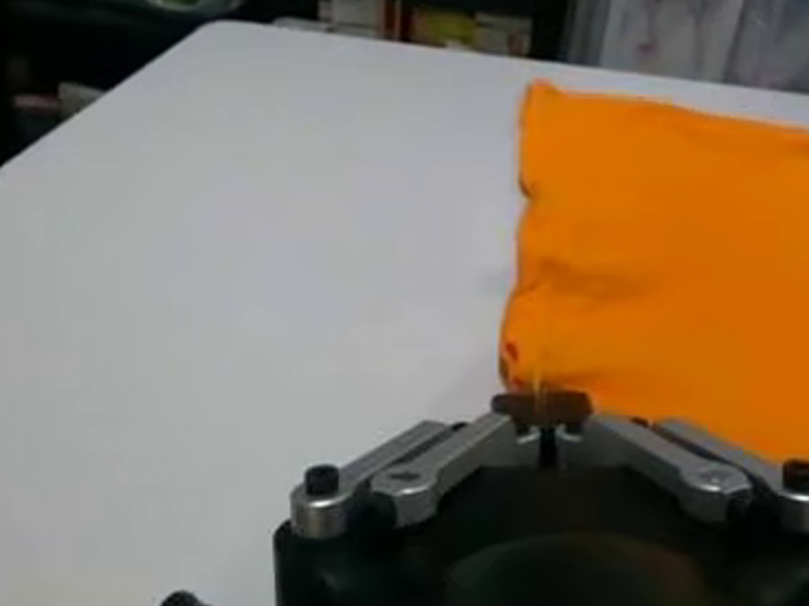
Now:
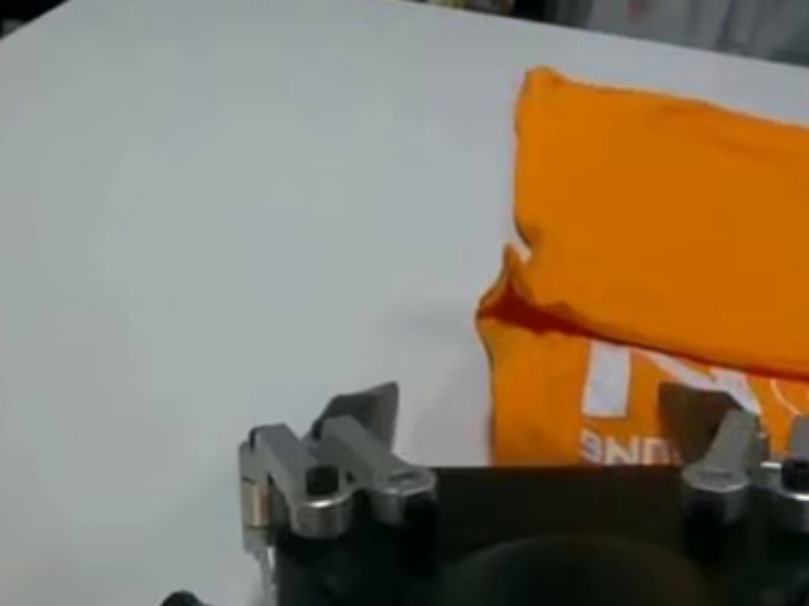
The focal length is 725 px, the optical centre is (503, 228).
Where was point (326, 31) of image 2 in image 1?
[364, 76]
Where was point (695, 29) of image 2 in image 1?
[701, 68]
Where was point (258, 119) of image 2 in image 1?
[314, 144]
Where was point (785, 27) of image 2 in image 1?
[789, 63]
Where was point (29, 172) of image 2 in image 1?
[146, 185]
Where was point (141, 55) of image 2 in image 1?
[217, 99]
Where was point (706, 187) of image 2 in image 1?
[683, 188]
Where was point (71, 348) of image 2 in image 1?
[196, 300]
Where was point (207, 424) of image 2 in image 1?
[298, 347]
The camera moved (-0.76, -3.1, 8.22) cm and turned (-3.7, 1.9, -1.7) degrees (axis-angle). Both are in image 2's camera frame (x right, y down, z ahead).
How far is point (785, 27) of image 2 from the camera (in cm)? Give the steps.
In image 1: (789, 63)
Lens distortion: small
Without the rotation = (789, 63) rotated by (3.7, -1.9, 1.7) degrees = (771, 24)
Parallax in x = 771 - 785 = -14 px
Pixels from centre = 771 - 503 = 268 px
Depth = (focal length · move right - pixels from centre · move ahead) / parallax = (725 · (-0.76) - 268 · 8.22) / (-14) = (-551 - 2202.96) / (-14) = -2753.96 / (-14) = 196.7 cm
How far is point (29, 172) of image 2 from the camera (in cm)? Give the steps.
In image 1: (146, 185)
Lens distortion: small
Without the rotation = (146, 185) rotated by (3.7, -1.9, 1.7) degrees = (115, 125)
Parallax in x = 115 - 29 = 86 px
Pixels from centre = 115 - 503 = -388 px
Depth = (focal length · move right - pixels from centre · move ahead) / parallax = (725 · (-0.76) - (-388) · 8.22) / 86 = (-551 - (-3189.36)) / 86 = 2638.36 / 86 = 30.7 cm
